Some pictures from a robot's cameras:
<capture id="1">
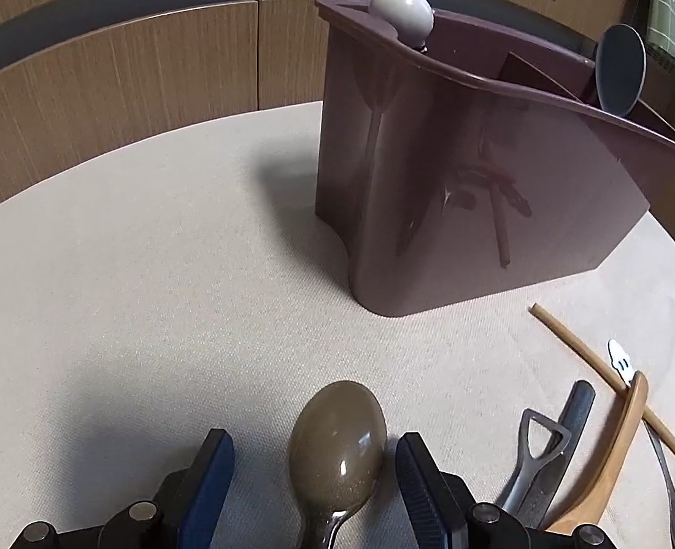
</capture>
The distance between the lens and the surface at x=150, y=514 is 6.1 centimetres.
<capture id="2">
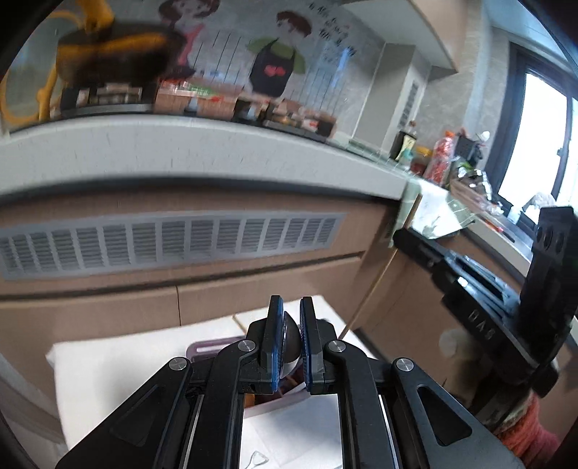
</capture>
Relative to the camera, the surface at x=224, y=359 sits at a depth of 6.9 centimetres.
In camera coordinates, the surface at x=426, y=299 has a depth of 77.4 centimetres.
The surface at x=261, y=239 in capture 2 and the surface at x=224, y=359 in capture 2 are 26.7 centimetres apart.
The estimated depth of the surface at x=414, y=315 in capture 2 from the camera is 81.9 centimetres.
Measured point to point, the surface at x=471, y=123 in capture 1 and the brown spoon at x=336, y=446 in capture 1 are 10.1 centimetres apart.
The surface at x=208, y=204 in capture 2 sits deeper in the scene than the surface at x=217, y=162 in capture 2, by 4.8 centimetres.
